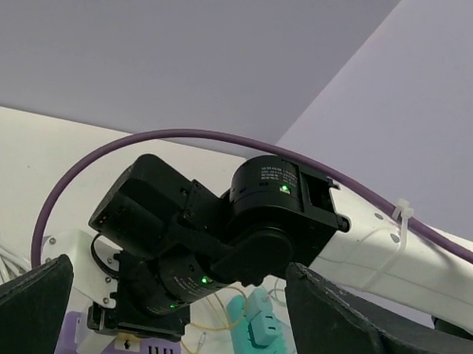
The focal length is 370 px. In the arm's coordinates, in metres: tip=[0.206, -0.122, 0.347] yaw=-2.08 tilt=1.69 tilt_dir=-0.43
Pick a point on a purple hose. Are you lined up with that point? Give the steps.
Purple hose: pixel (418, 227)
Going straight down, the gripper lands: below the picture
Gap right in the picture ≈ 0.180 m
Gap up in the picture ≈ 0.102 m
Picture right, in the arm's axes = (cos(yaw), sin(yaw)) = (cos(-2.08), sin(-2.08)) = (-0.487, -0.873)
Picture up, in the arm's axes = (-sin(yaw), cos(yaw)) = (0.873, -0.487)
Move = gap right · picture right + gap up · picture up = 0.180 · (-0.487, -0.873) + 0.102 · (0.873, -0.487) = (0.001, -0.207) m
New position = tip + move = (0.206, -0.122) + (0.001, -0.207) = (0.207, -0.329) m
Distance to move = √(0.001² + (-0.207)²) = 0.207 m
Lined up (within 0.02 m)? 0.207 ≥ 0.02, so no
